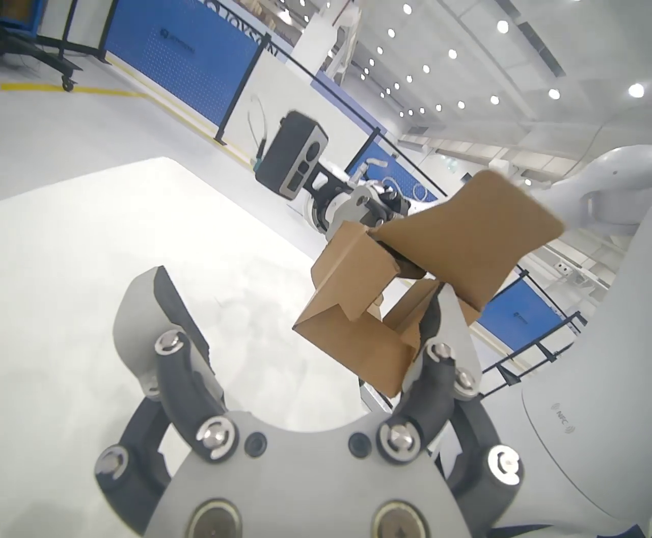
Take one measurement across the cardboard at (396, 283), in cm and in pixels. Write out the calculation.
True span ≈ 12.7 cm
Edge pixels: (327, 354), (502, 178)
Span in the image = sqrt((502 - 327)^2 + (354 - 178)^2) = 248 px
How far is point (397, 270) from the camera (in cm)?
11.7
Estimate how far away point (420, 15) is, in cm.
401.2
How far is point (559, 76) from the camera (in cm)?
317.3
